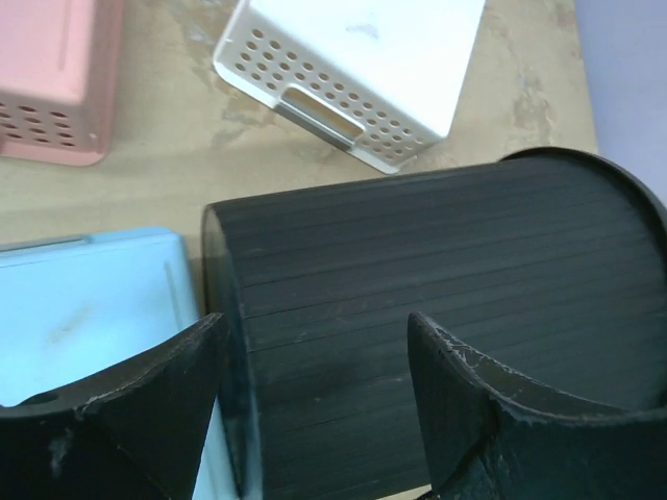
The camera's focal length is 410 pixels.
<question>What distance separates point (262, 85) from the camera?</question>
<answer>approx. 0.354m</answer>
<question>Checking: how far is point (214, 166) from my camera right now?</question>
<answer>approx. 0.340m</answer>
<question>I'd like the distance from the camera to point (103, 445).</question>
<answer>approx. 0.068m</answer>
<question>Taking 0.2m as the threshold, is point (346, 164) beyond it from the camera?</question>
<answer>yes</answer>
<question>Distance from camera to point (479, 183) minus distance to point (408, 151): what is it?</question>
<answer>approx. -0.126m</answer>
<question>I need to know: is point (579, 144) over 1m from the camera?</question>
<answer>no</answer>
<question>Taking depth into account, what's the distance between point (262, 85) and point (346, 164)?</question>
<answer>approx. 0.106m</answer>
